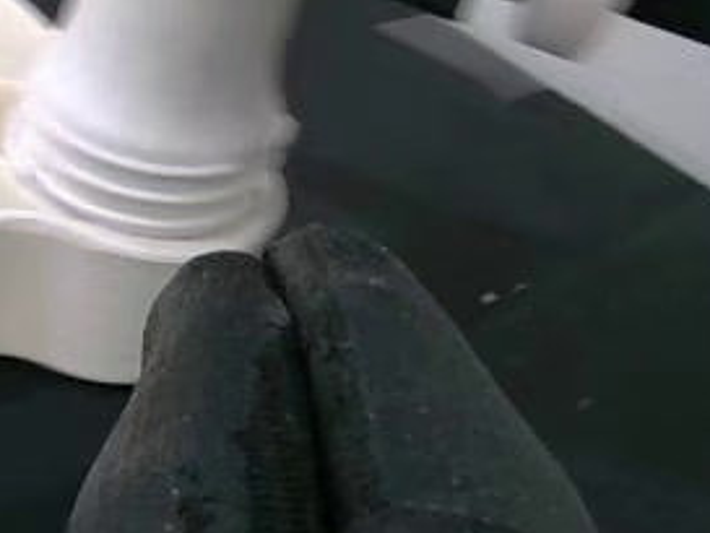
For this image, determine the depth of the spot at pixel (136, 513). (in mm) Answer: 65mm
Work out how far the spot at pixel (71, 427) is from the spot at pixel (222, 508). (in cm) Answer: 14.8cm
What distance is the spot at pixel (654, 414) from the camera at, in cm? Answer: 27.3cm
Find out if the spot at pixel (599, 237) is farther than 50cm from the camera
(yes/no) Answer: no
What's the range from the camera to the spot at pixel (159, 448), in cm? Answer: 6.8cm
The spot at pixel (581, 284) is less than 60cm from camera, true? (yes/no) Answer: yes
